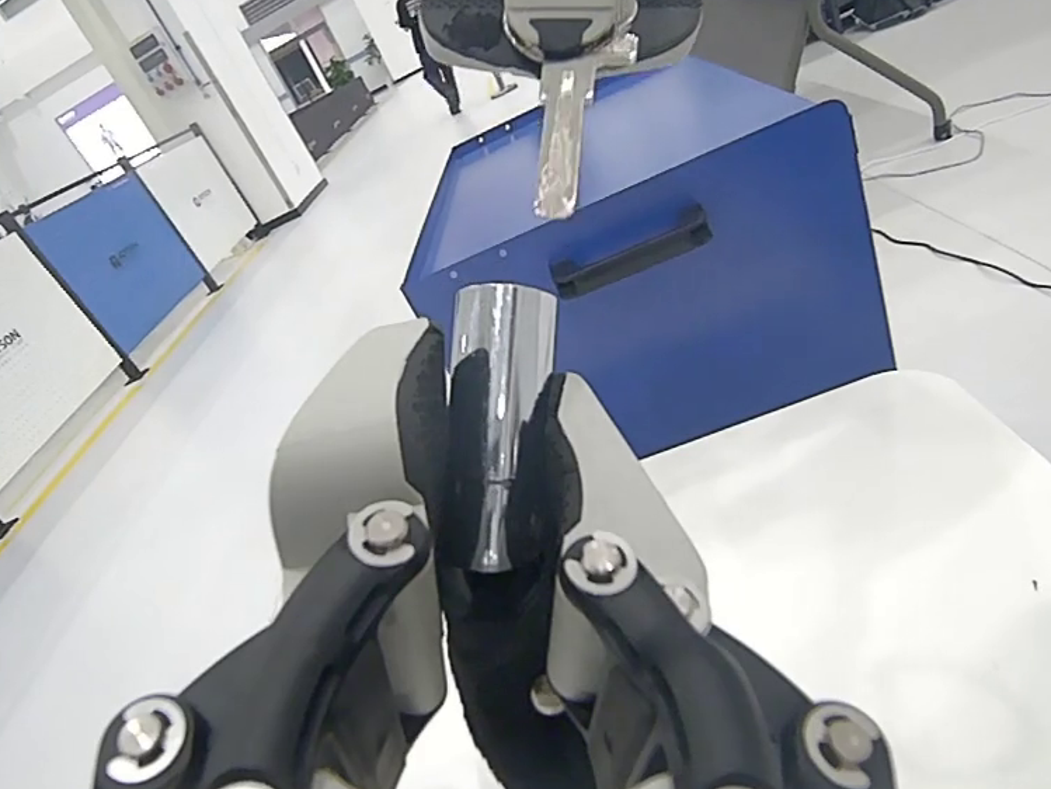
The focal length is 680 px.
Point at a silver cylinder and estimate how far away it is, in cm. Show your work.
Location: (503, 320)
Edge pixels: (490, 572), (506, 284)
Size in pixels = √((506 - 490)² + (572 - 284)²) = 288 px
Actual size ≈ 5.0 cm
Distance from the camera = focal length · actual size / size in pixels = 680 · 5.0 / 288 = 11.8 cm
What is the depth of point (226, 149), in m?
5.88
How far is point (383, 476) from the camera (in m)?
0.09
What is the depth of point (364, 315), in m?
3.30
